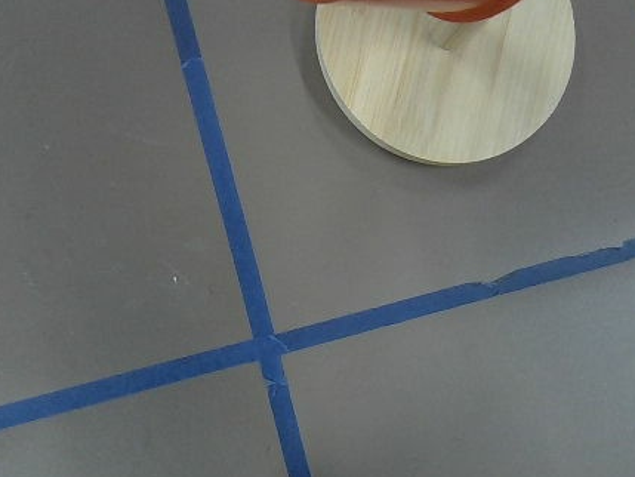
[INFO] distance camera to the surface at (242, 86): 0.324 m
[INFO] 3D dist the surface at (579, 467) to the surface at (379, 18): 0.235 m
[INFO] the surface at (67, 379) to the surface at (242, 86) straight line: 0.154 m
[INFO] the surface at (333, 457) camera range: 0.312 m
